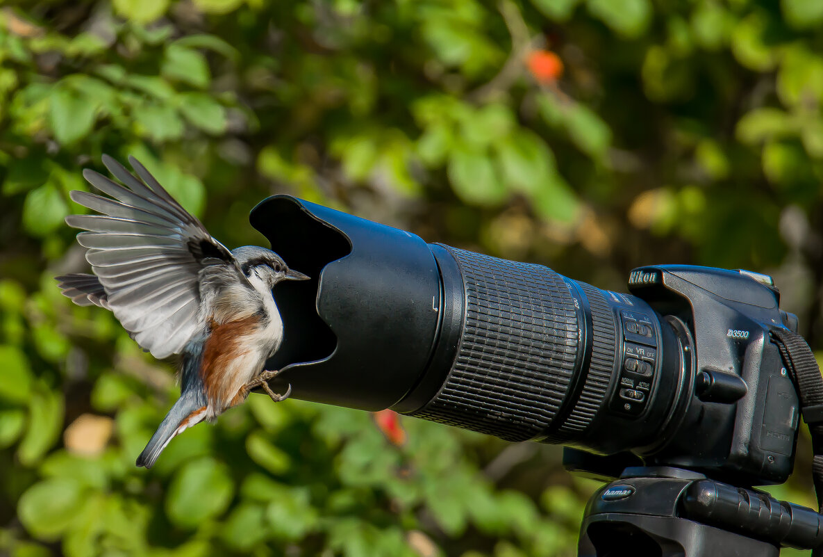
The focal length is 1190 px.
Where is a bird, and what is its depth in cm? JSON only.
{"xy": [178, 293], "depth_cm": 52.2}
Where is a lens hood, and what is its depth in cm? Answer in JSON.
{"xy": [350, 304], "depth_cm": 49.5}
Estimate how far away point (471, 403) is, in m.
0.536
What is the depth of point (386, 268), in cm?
50.8
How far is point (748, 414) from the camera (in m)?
0.538
